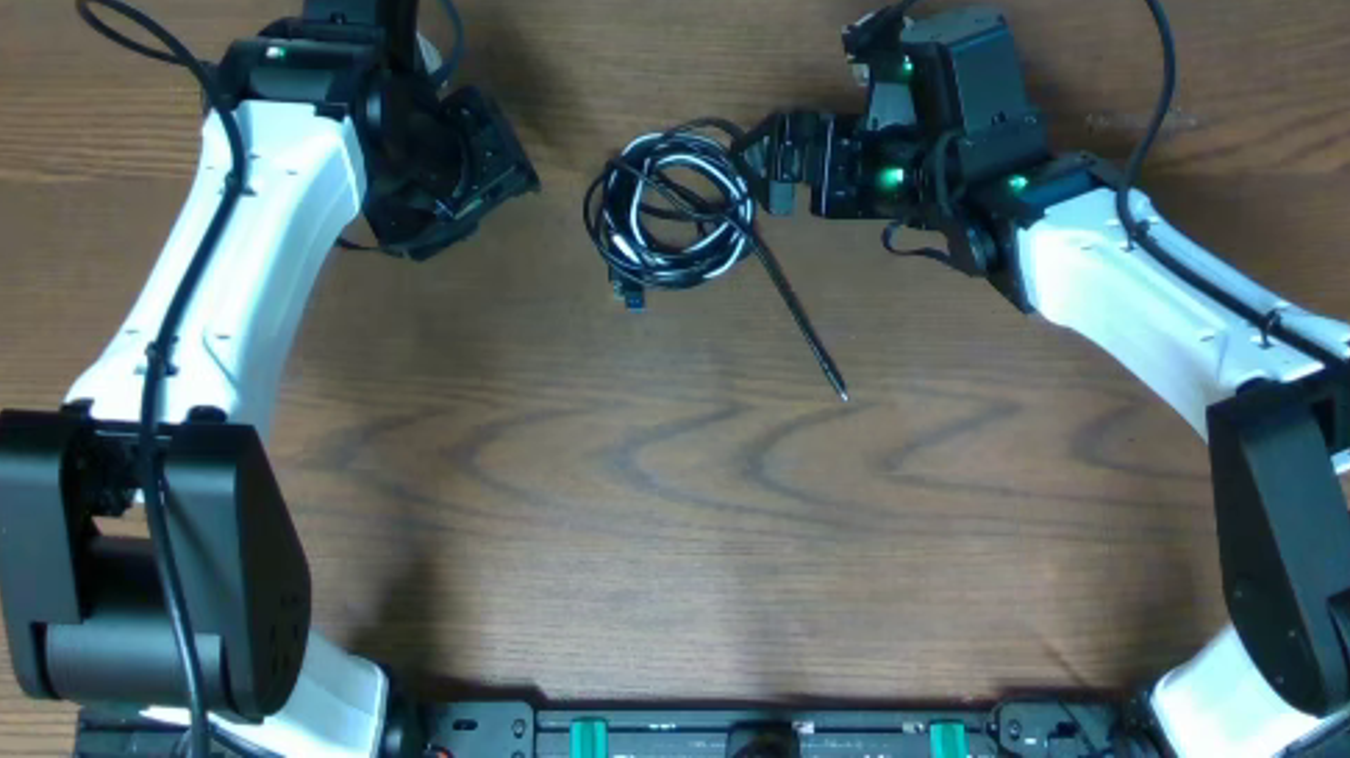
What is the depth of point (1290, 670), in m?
0.479
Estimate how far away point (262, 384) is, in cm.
49.7
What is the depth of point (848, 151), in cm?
79.1
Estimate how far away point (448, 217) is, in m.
0.756
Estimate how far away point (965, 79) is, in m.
0.675
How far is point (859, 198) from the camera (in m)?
0.801
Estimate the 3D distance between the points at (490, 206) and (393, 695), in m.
0.285
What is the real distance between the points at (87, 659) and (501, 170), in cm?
36.6
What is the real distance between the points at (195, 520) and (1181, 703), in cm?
49.9
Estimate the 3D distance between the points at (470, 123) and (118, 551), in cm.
35.1
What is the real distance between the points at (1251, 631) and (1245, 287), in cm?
14.0
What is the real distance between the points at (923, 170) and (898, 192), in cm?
2.5
